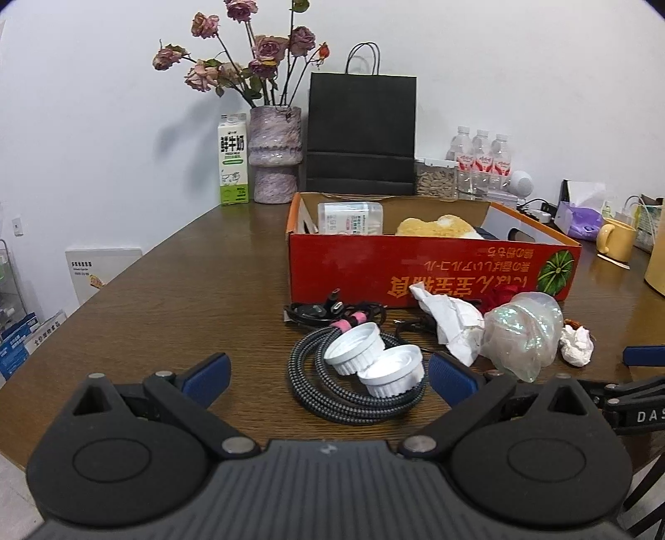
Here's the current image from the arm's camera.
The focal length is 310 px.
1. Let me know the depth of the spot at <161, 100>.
719 mm
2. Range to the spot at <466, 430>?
63 mm
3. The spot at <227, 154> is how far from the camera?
699 mm
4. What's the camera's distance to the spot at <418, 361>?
175 mm
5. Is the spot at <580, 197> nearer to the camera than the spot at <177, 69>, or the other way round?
the spot at <580, 197>
